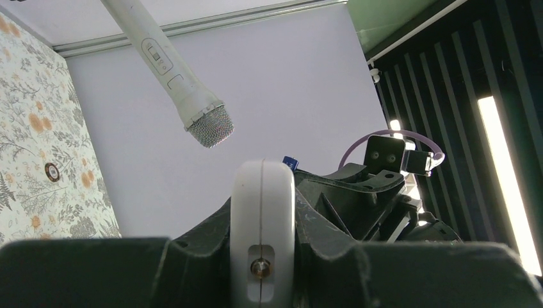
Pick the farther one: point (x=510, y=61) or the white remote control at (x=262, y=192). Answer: point (x=510, y=61)
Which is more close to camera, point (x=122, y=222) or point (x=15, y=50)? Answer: point (x=15, y=50)
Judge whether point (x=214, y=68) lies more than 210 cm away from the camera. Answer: no
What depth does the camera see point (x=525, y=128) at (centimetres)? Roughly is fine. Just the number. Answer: 174
